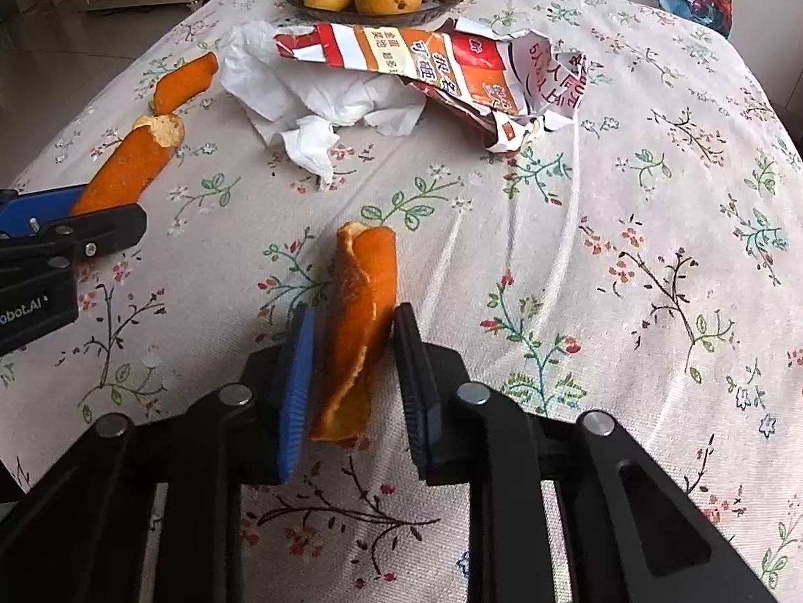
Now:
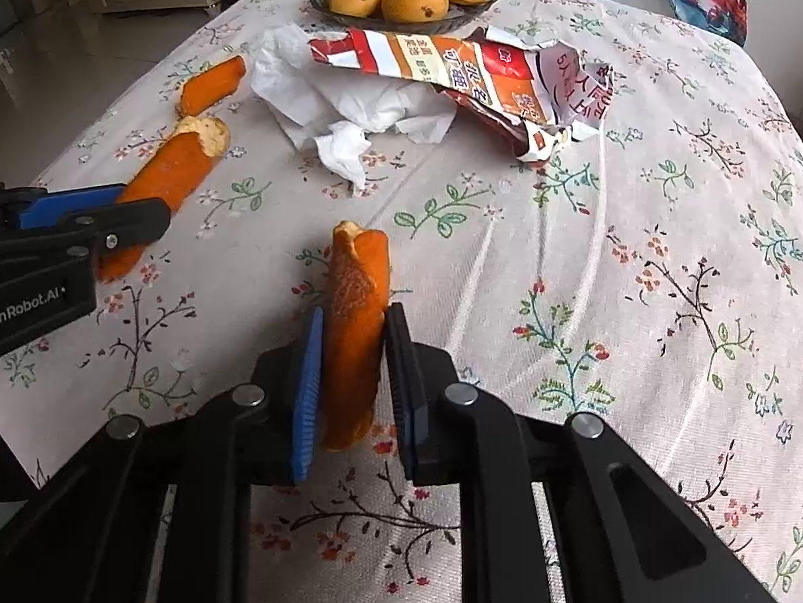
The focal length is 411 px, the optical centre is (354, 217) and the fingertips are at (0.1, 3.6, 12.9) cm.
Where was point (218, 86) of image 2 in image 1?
[192, 83]
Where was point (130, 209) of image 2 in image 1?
[107, 216]
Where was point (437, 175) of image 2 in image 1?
[405, 168]
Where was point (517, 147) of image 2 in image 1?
[486, 137]
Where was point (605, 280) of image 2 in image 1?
[577, 271]
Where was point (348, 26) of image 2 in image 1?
[320, 20]
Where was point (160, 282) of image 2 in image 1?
[131, 279]
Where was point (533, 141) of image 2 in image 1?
[502, 131]
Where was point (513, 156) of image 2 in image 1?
[483, 147]
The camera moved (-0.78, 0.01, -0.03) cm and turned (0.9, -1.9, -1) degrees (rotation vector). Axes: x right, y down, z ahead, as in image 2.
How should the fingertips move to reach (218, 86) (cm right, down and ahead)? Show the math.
Same point in image 1: (192, 83)
Lens distortion: too large to triangulate
Estimated depth ≈ 23.2 cm
Right of the camera ≈ -8.3 cm
Down from the camera ≈ -8.0 cm
Offset = (right, down, depth) − fingertips = (-8.3, -8.0, 23.2) − (0.1, 3.6, 12.9) = (-8.4, -11.6, 10.3) cm
Is that point where the fingertips would close? no
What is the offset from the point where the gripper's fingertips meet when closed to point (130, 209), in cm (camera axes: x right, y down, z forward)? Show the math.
Same point in image 1: (107, 216)
Lens distortion: too large to triangulate
Estimated depth ≈ 14.2 cm
Right of the camera ≈ -8.7 cm
Down from the camera ≈ -0.3 cm
Offset = (right, down, depth) − fingertips = (-8.7, -0.3, 14.2) − (0.1, 3.6, 12.9) = (-8.8, -3.9, 1.3) cm
Is that point where the fingertips would close? no
